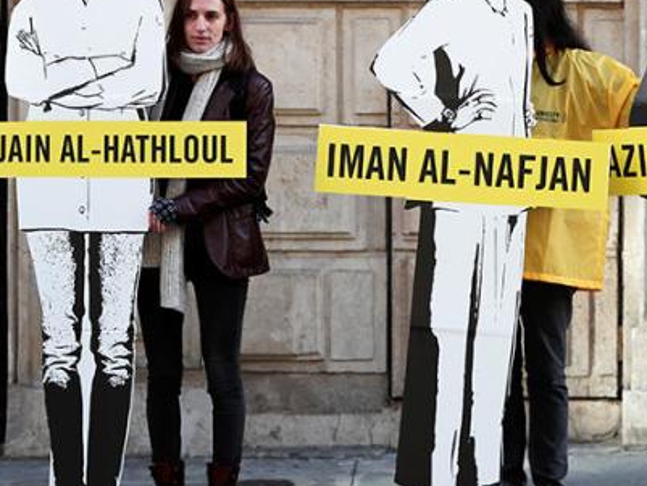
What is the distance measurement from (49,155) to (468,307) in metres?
1.52

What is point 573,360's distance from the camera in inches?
350

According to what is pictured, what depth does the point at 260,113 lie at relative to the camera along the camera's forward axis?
7.02 metres

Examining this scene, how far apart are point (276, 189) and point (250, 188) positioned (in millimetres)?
1973

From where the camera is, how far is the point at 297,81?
8911 millimetres

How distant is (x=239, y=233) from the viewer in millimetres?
6976

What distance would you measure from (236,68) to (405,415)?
1.33 metres

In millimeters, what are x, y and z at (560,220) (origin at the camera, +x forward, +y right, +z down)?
(7045, 825, -78)

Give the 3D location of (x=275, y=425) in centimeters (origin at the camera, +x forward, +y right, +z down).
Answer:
(899, -21, 80)

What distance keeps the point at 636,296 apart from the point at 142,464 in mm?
2277

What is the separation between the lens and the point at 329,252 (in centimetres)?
896

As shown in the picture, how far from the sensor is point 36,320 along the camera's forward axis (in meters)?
8.94

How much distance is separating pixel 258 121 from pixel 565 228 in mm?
1129

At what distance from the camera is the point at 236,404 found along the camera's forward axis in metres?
7.06

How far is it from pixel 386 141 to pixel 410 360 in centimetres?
78

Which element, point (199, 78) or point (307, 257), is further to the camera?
point (307, 257)

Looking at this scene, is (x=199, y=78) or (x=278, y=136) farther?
(x=278, y=136)

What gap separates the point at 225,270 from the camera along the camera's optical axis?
22.7 feet

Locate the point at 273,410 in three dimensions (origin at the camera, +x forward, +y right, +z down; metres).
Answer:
(8.99, -0.22, 0.74)

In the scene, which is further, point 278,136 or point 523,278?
point 278,136

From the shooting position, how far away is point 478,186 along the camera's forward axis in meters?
6.77
